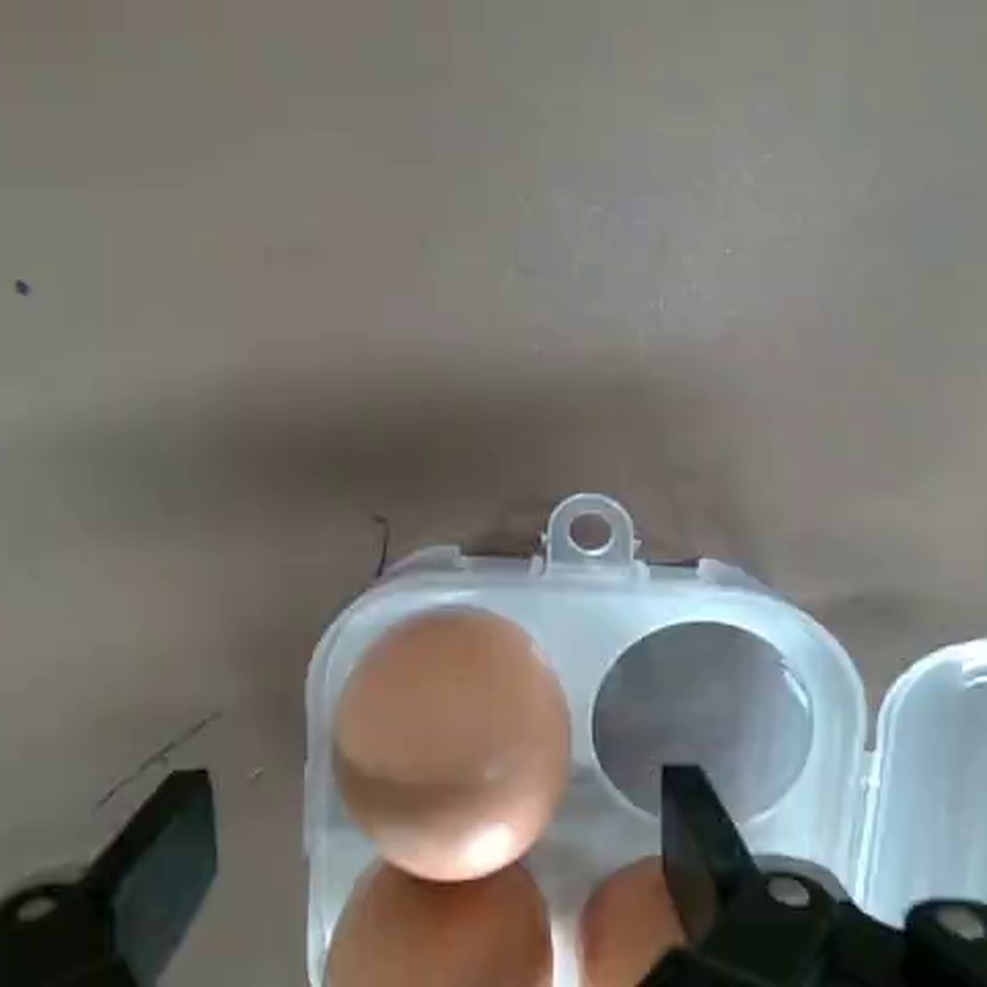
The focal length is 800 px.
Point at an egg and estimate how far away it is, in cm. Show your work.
Location: (451, 718)
Opposite edges: (451, 607), (451, 879)
Apparent size = 879 - 607 = 272 px
Real size ≈ 4.5 cm
Distance = focal length · real size / apparent size = 800 · 4.5 / 272 = 13.2 cm
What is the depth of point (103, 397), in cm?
17.1
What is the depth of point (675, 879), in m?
0.128
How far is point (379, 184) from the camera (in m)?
0.160
